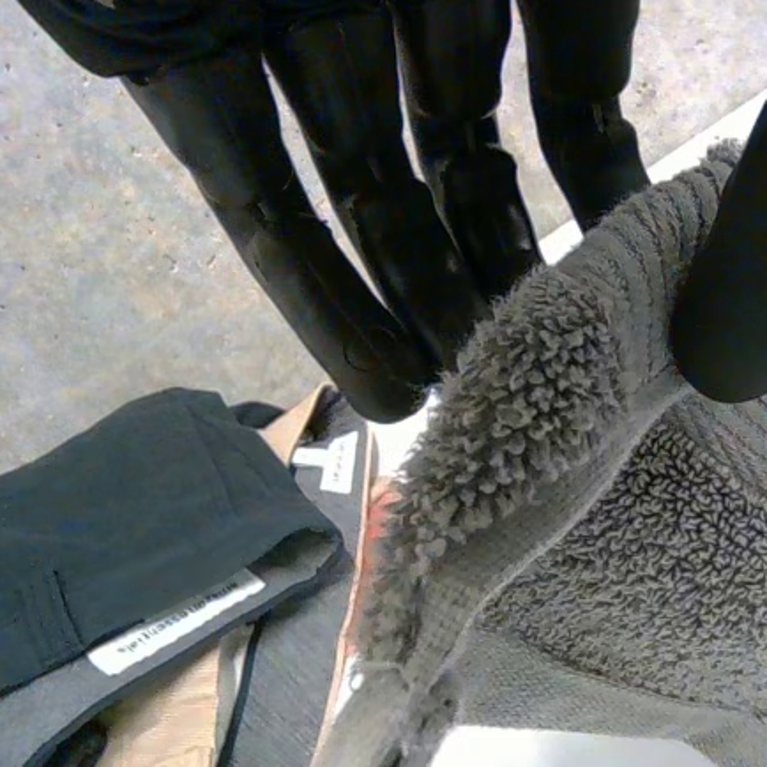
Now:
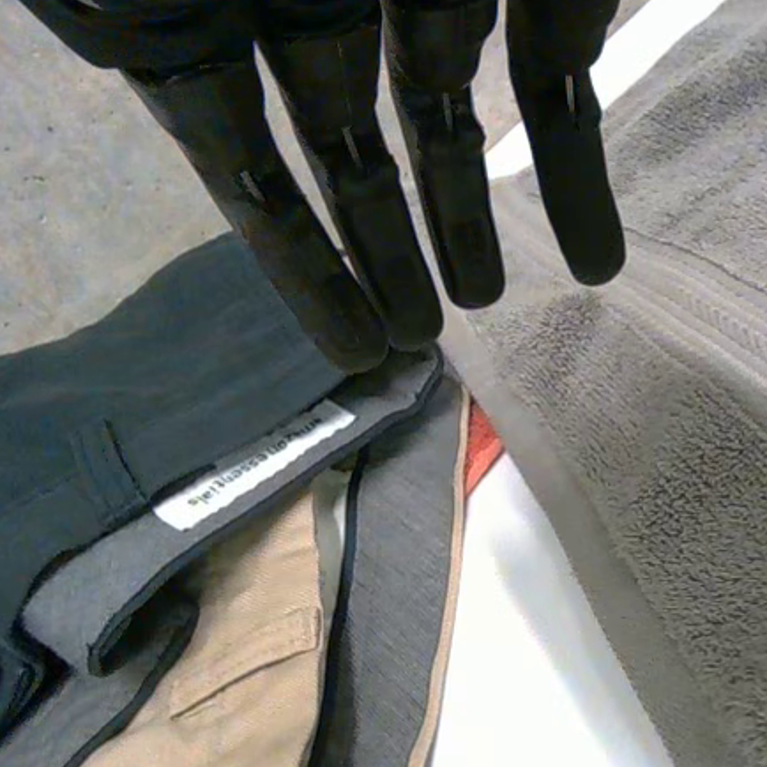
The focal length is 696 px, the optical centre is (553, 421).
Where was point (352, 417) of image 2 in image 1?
[262, 585]
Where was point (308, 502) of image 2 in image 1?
[215, 654]
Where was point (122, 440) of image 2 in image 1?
[68, 590]
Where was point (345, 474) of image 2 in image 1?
[249, 627]
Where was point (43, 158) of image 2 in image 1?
[9, 290]
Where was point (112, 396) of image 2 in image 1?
[60, 546]
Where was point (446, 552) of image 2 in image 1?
[323, 705]
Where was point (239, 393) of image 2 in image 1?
[172, 557]
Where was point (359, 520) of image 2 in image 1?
[254, 670]
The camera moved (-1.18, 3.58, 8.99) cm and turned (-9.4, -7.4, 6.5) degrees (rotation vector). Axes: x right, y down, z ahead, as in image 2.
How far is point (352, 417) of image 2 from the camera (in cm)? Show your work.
Match in image 1: (262, 585)
Lens distortion: small
Without the rotation = (262, 585) rotated by (9.4, 7.4, -6.5) degrees = (381, 488)
Disparity in y = 488 - 417 = 71 px
Pixels from centre = 488 - 421 = 67 px
Depth = (focal length × move down - pixels from centre × move ahead) / disparity = (696 × 3.58 - 67 × 8.99) / 71 = (2491.68 - 602.33) / 71 = 1889.35 / 71 = 26.6 cm
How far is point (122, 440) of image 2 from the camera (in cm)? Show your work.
Match in image 1: (68, 590)
Lens distortion: small
Without the rotation = (68, 590) rotated by (9.4, 7.4, -6.5) degrees = (216, 508)
Disparity in x = 216 - 122 = 94 px
Pixels from centre = 216 - 553 = -337 px
Depth = (focal length × move right - pixels from centre × move ahead) / disparity = (696 × (-1.18) - (-337) × 8.99) / 94 = (-821.28 - (-3029.63)) / 94 = 2208.35 / 94 = 23.5 cm
